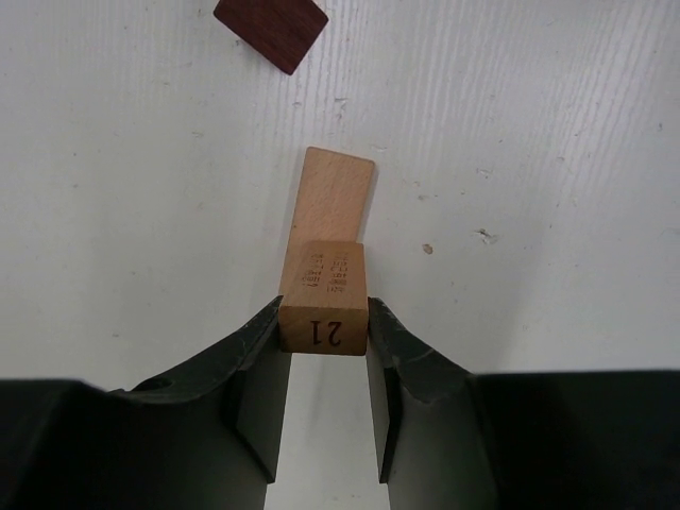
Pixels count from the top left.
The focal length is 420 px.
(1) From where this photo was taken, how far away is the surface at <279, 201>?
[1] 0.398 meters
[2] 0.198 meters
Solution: 2
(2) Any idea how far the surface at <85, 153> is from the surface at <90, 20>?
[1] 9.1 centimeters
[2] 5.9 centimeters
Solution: 2
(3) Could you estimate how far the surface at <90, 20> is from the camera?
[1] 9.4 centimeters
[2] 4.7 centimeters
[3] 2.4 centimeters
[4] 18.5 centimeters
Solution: 4
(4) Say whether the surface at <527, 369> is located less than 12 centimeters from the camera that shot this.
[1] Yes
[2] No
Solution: 2
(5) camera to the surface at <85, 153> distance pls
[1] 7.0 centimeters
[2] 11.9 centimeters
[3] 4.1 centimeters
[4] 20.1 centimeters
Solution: 4
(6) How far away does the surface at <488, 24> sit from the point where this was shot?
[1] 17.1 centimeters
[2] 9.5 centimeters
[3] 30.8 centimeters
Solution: 1
